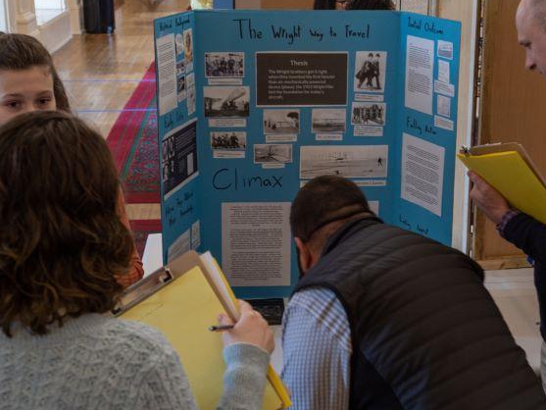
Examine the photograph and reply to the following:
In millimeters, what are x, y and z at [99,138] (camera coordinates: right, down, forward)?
(-256, -98, 1273)

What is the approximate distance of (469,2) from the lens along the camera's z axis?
11.5ft

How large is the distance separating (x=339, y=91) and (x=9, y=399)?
2.28 m

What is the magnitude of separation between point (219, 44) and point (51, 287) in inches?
82.3

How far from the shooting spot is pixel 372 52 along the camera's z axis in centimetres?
321

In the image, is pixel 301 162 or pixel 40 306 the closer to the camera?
pixel 40 306

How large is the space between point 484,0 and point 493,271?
46.1 inches

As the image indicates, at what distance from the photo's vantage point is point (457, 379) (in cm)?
167

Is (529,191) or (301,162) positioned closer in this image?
(529,191)

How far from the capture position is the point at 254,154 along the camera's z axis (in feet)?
10.7

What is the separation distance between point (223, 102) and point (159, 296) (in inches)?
60.8

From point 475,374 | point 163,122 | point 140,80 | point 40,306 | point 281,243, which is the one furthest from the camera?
point 140,80

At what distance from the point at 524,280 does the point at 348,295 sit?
220 centimetres

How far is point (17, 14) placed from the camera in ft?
35.4

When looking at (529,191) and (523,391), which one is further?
(529,191)

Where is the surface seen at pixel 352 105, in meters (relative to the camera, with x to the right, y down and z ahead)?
(0.30, -0.38, 3.26)

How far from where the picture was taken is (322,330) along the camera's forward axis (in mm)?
1765

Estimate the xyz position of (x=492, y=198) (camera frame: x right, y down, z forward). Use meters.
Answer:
(0.59, -0.02, 2.29)

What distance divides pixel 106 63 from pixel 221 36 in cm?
911

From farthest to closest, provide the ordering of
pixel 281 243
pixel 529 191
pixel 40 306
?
pixel 281 243, pixel 529 191, pixel 40 306

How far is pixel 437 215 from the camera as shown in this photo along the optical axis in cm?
310

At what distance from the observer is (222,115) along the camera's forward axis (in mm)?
3203

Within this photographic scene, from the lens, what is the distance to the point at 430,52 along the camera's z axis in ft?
9.85
